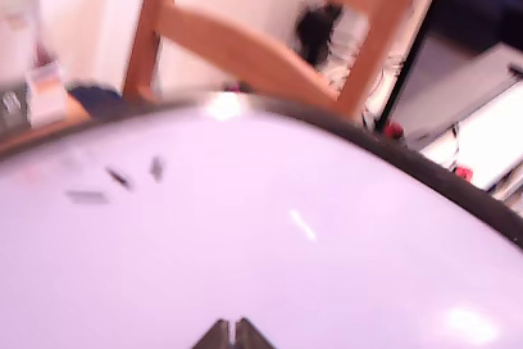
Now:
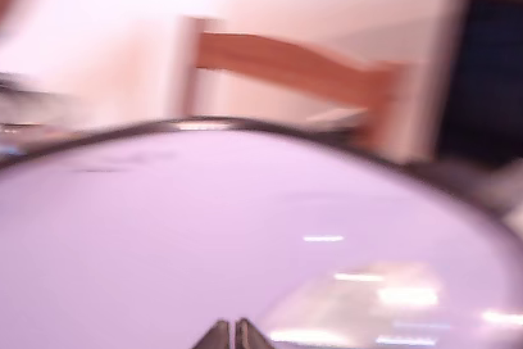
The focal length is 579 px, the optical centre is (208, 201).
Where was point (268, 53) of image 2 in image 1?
out of view
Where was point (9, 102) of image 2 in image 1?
out of view
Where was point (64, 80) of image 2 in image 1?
out of view
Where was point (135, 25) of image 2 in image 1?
out of view
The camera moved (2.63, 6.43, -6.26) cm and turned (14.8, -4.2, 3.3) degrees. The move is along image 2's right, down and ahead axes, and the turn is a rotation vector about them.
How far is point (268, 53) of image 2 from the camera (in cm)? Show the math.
In image 1: out of view, so can't triangulate
Estimated depth ≈ 78.0 cm
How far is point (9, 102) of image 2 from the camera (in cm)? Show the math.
In image 1: out of view, so can't triangulate
Estimated depth ≈ 61.2 cm
